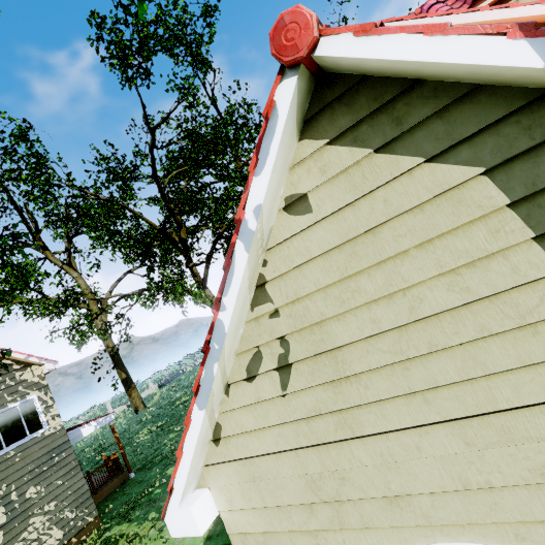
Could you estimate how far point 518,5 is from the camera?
541cm

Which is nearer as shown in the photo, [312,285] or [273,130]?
[273,130]

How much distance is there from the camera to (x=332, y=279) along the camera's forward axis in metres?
2.69

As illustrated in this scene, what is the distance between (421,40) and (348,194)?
102 centimetres

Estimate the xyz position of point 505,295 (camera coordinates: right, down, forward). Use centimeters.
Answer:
(152, 15, 219)

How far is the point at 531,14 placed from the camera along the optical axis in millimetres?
5365

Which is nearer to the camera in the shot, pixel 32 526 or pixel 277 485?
pixel 277 485

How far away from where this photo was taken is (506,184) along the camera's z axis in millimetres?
2085

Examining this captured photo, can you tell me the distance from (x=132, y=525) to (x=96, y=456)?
51.2ft

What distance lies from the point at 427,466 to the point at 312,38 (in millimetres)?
3174

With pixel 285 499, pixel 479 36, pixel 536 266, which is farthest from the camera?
pixel 285 499

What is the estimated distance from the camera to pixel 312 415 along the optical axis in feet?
9.76

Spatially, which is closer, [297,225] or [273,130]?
[273,130]

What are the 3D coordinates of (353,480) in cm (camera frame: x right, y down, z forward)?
(69, 177, 288)

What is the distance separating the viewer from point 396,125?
231 cm

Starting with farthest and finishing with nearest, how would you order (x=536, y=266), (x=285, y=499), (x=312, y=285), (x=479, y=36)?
(x=285, y=499)
(x=312, y=285)
(x=536, y=266)
(x=479, y=36)

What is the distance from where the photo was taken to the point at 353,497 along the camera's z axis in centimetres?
289

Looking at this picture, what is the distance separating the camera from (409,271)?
2425 millimetres

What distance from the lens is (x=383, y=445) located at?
8.95 feet

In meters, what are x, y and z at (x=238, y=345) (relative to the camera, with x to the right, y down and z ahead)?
(-0.33, 0.70, 3.23)

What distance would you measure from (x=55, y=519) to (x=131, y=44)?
1853 centimetres

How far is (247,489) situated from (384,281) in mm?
2608

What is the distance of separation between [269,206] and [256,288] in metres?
0.79
